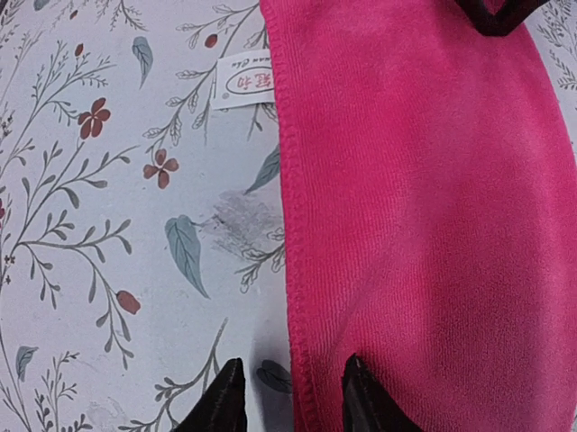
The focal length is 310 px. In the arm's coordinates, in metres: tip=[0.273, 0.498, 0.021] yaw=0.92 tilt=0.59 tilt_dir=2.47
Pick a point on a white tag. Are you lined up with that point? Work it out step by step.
White tag: at (245, 83)
Spot straight below the gripper: (293, 369)
Error right in the image ~ -0.017 m
Error up in the image ~ 0.108 m
Image right, in the arm's axes = (cos(yaw), sin(yaw)) = (cos(0.92), sin(0.92)) = (0.606, 0.796)
Image up, in the arm's axes = (-sin(yaw), cos(yaw)) = (-0.796, 0.606)
Move = error right * image right + error up * image up = -0.017 * (0.606, 0.796) + 0.108 * (-0.796, 0.606) = (-0.096, 0.052) m
New position = tip + move = (0.273, 0.498) + (-0.096, 0.052) = (0.177, 0.550) m
Distance to move = sqrt((-0.096)**2 + 0.052**2) = 0.109 m
Lined up (within 0.02 m)? 0.109 >= 0.02, so no
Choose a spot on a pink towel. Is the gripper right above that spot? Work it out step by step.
Pink towel: at (429, 184)
Spot straight below the gripper: (293, 369)
Error right in the image ~ 0.049 m
Error up in the image ~ 0.063 m
Image right, in the arm's axes = (cos(yaw), sin(yaw)) = (cos(0.92), sin(0.92)) = (0.606, 0.796)
Image up, in the arm's axes = (-sin(yaw), cos(yaw)) = (-0.796, 0.606)
Move = error right * image right + error up * image up = 0.049 * (0.606, 0.796) + 0.063 * (-0.796, 0.606) = (-0.020, 0.077) m
New position = tip + move = (0.273, 0.498) + (-0.020, 0.077) = (0.253, 0.575) m
Distance to move = sqrt((-0.020)**2 + 0.077**2) = 0.080 m
Lined up (within 0.02 m)? 0.080 >= 0.02, so no
